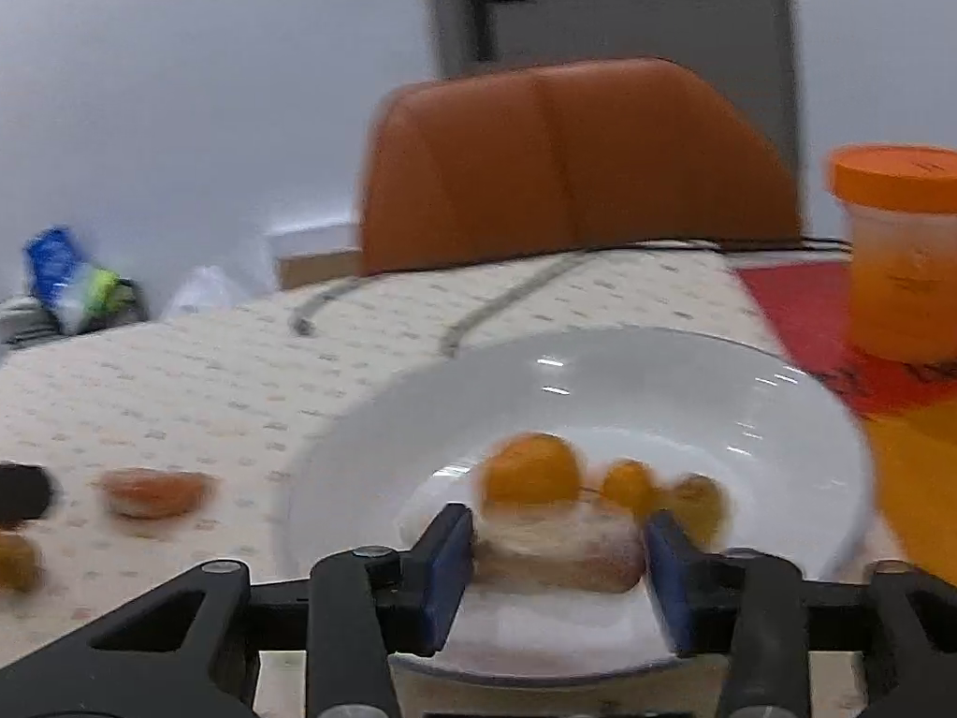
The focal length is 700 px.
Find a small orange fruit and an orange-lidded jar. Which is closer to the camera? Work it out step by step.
Small orange fruit: at (537, 469), depth ≈ 24.1 cm
Orange-lidded jar: at (916, 202), depth ≈ 30.8 cm
Depths: 24.1 < 30.8
Closer to the camera: small orange fruit
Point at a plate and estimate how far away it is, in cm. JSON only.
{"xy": [677, 401], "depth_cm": 30.5}
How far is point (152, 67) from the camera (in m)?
1.542
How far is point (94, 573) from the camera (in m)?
0.254
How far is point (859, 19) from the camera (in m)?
1.209
